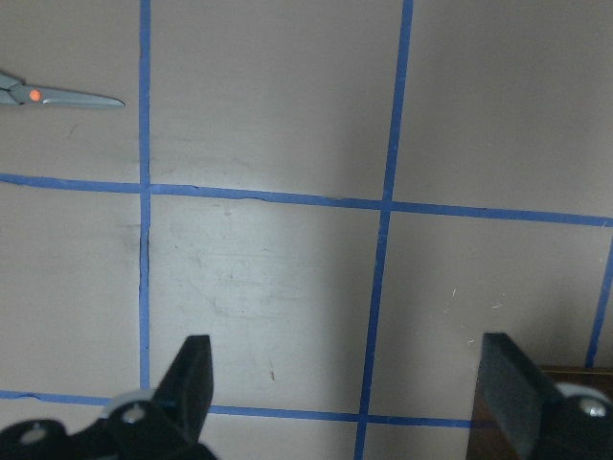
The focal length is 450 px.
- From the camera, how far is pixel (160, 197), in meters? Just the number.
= 0.444
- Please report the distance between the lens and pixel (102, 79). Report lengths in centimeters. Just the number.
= 42.1
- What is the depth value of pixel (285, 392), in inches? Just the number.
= 19.1
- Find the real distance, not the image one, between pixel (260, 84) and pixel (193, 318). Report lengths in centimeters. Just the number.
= 24.6
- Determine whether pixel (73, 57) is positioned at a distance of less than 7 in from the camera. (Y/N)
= N
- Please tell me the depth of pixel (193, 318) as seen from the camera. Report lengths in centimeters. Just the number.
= 46.8
